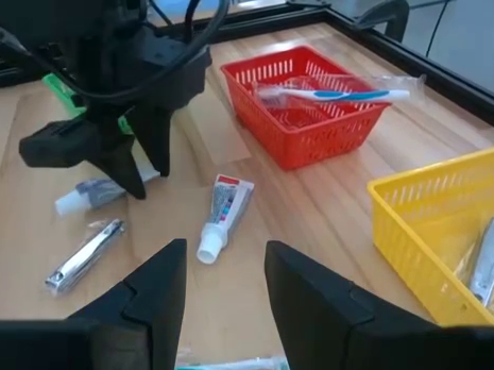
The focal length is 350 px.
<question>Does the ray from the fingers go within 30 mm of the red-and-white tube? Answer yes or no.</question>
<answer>No</answer>
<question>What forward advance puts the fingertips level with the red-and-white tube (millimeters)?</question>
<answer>167 mm</answer>
